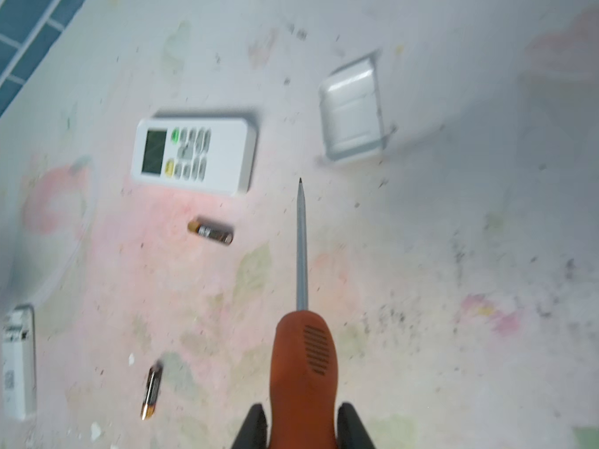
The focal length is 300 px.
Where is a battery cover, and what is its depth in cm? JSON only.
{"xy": [351, 110], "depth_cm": 19.9}
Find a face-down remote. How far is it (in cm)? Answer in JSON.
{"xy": [18, 361], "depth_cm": 38.1}
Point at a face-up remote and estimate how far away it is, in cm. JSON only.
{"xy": [195, 154], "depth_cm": 24.4}
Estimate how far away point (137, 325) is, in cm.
29.6
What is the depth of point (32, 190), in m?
0.411
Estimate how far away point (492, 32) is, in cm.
16.4
